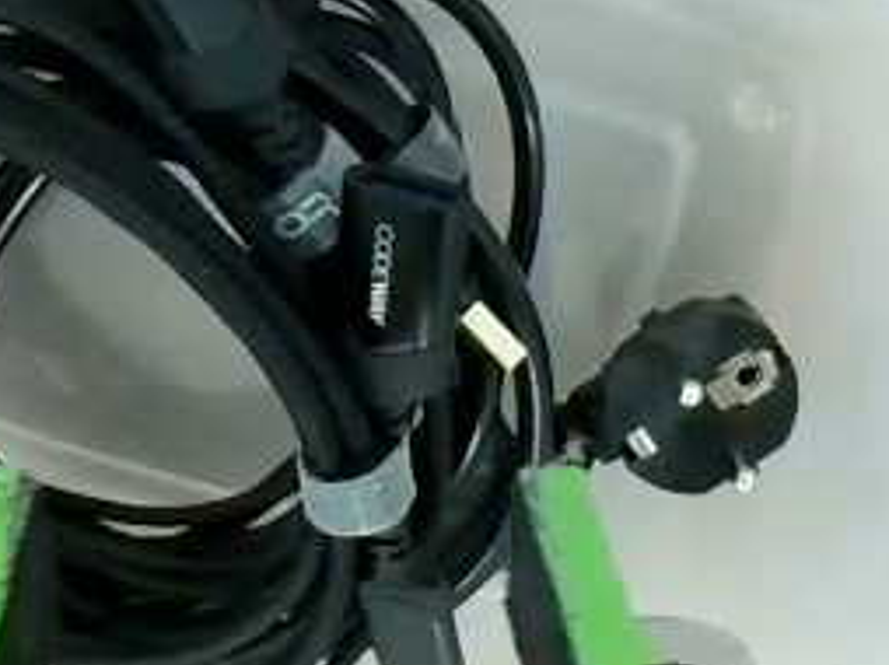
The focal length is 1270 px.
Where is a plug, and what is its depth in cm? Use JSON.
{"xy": [694, 397], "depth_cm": 21.8}
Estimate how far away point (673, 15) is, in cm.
25.0
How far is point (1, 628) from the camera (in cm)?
12.4
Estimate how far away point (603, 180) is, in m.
0.26
